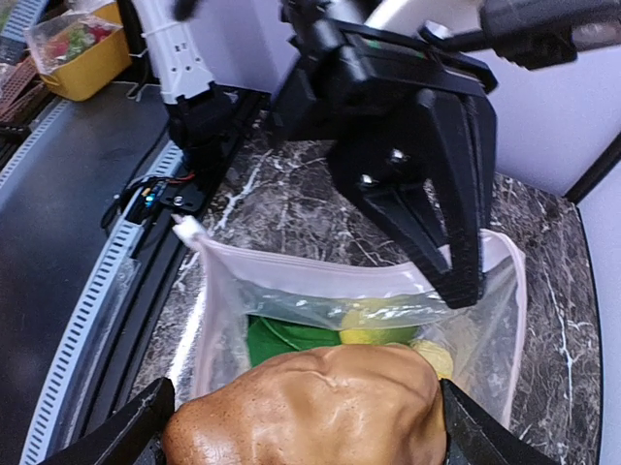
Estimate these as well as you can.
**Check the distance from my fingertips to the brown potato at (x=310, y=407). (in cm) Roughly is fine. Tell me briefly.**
The brown potato at (x=310, y=407) sits 3 cm from the gripper's fingertips.

